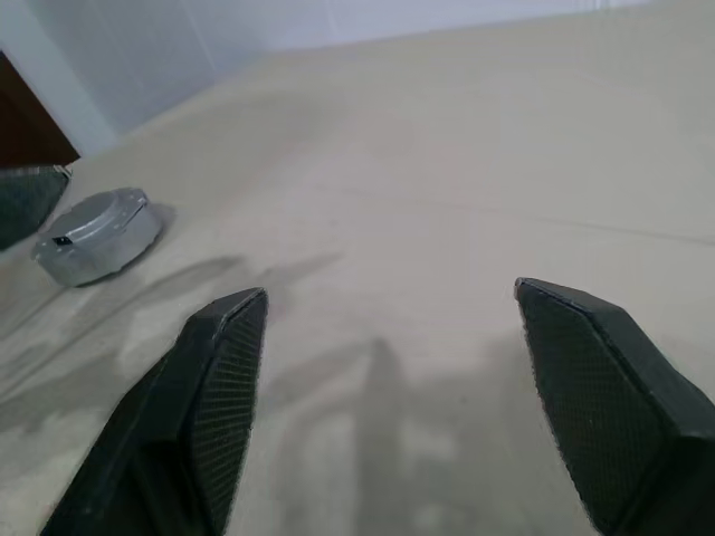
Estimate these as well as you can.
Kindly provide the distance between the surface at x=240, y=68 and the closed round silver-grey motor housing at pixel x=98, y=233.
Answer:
approx 606 millimetres
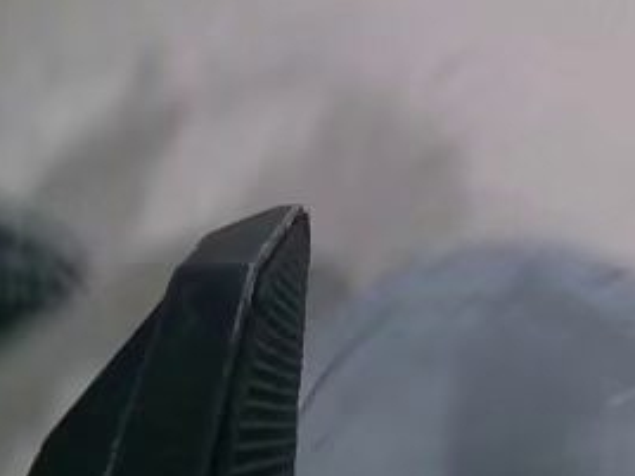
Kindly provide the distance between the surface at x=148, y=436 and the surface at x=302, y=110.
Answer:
approx 227 millimetres
